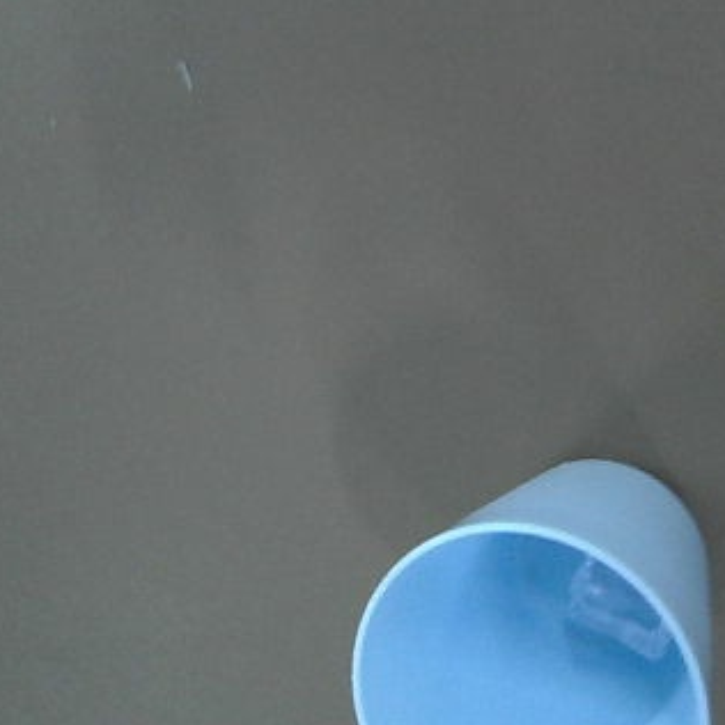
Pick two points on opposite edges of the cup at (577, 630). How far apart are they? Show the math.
Actual span ≈ 7.4 cm
Edges: (359, 630), (710, 630)
Span in the image = 710 − 359 = 351 px
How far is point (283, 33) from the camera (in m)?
0.31
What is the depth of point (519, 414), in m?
0.30
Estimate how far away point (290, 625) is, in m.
0.33
